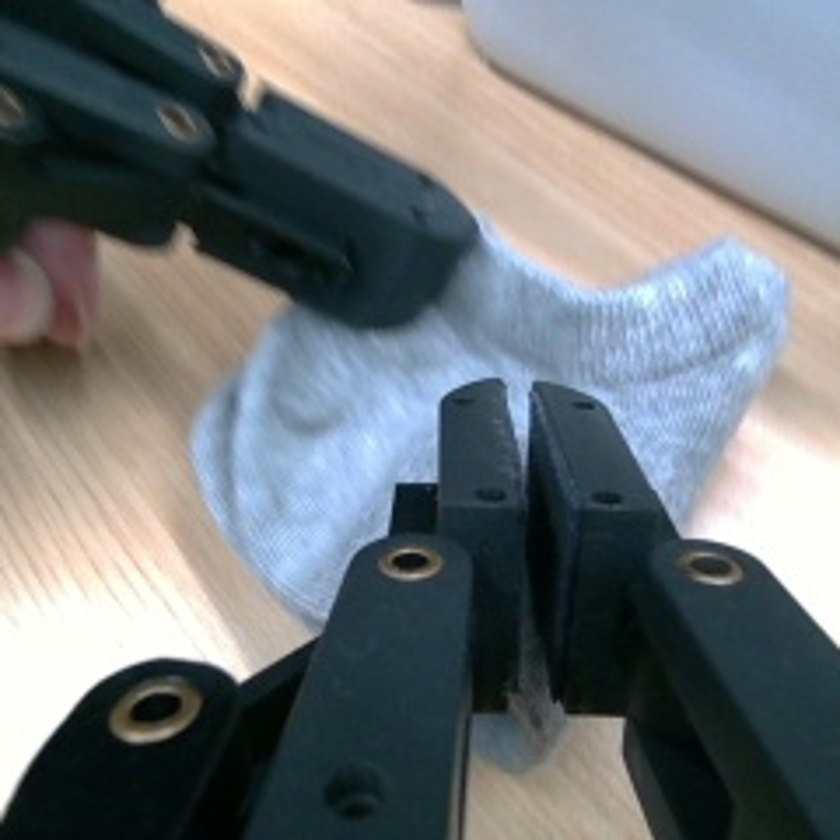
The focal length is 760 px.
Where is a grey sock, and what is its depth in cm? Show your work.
Location: (313, 432)
Endpoints: (200, 481), (786, 318)
Apparent span = sqrt((786 - 200)**2 + (481 - 318)**2) = 608 px
Physical span ~ 9.9 cm
Depth = focal length * physical span / apparent span = 760 * 9.9 / 608 = 12.4 cm
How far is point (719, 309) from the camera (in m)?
0.110
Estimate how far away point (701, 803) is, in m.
0.063
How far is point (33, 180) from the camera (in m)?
0.097
